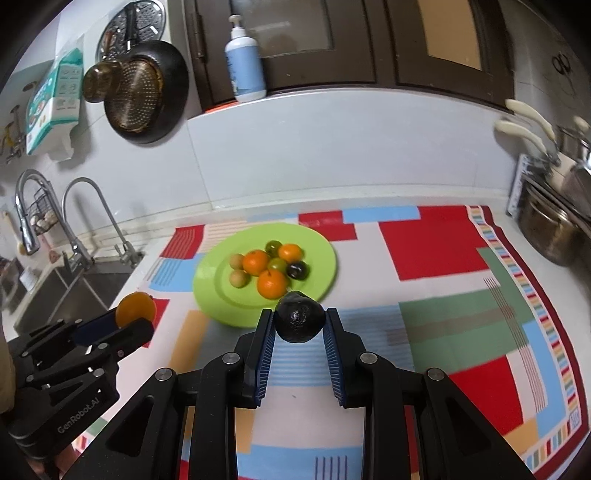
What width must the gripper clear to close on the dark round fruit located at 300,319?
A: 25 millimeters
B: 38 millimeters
A
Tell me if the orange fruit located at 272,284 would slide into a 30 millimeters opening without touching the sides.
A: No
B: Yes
A
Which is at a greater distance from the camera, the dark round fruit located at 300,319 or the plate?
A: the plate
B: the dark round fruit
A
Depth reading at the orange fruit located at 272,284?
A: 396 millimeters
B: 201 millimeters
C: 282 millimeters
C
